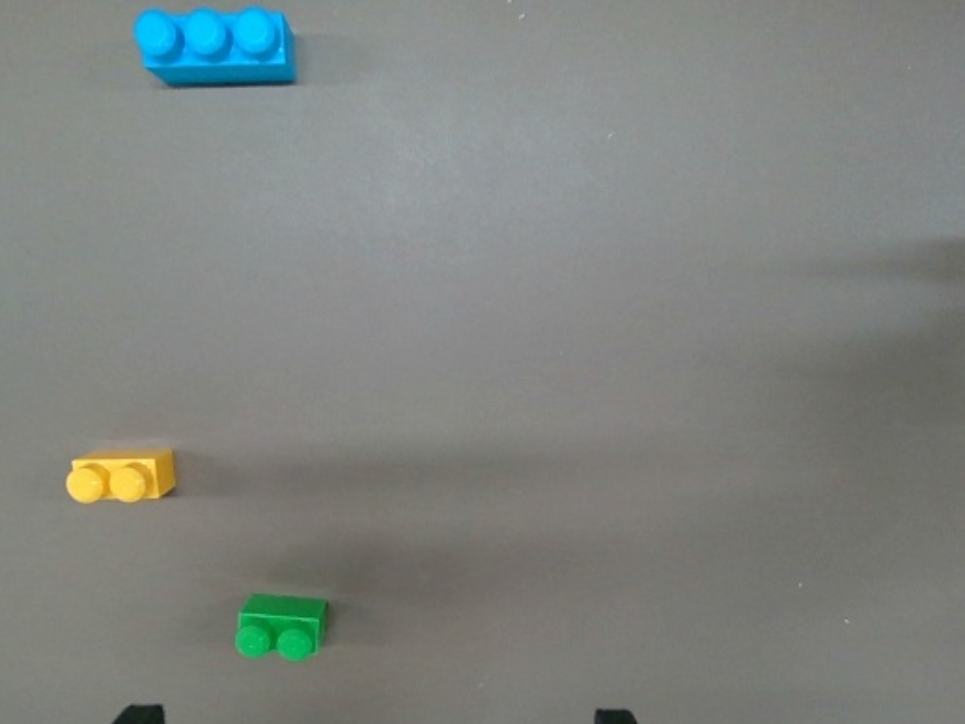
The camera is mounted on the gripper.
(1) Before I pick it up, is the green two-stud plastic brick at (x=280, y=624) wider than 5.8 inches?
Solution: no
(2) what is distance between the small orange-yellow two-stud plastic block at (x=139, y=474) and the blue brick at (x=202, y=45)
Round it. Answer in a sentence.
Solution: The distance from the small orange-yellow two-stud plastic block at (x=139, y=474) to the blue brick at (x=202, y=45) is 11 inches.
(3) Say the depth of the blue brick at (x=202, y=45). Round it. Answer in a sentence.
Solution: The z-distance from the camera to the blue brick at (x=202, y=45) is 18 inches.
